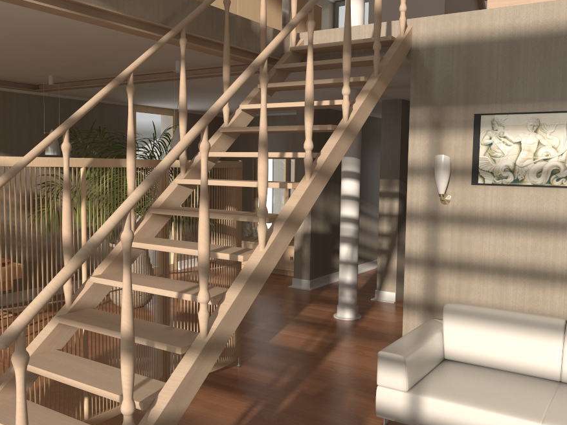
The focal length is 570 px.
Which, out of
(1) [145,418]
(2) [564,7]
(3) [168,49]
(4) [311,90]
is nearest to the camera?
(1) [145,418]

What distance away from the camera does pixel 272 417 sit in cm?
370

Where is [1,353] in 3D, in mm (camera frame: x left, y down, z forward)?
(2364, 1184, 4885)

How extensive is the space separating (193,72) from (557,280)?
351cm

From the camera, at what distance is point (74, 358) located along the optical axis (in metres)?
2.80

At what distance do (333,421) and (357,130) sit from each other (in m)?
1.85

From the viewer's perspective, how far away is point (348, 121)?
3445mm

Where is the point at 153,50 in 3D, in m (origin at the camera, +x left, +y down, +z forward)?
(0.76, -0.95, 3.36)

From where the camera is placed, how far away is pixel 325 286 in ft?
25.2

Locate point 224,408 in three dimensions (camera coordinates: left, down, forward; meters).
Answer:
(0.39, 1.30, 3.83)

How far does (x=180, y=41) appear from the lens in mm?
3563

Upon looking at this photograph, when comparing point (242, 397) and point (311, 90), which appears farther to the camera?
point (242, 397)

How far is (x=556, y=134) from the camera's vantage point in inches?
144

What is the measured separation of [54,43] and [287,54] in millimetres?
1736

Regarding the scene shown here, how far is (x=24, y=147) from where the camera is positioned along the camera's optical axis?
6606mm

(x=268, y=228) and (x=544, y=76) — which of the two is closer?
(x=544, y=76)

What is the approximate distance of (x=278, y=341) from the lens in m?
5.27

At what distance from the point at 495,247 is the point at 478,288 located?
322 mm

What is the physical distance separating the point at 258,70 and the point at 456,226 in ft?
6.81

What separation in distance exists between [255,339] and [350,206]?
1694 millimetres

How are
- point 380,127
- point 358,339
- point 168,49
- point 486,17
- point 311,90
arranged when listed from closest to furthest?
point 311,90 → point 486,17 → point 168,49 → point 358,339 → point 380,127

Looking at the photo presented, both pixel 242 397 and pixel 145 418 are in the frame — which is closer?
pixel 145 418

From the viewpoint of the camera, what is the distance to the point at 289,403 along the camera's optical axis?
3.91 m
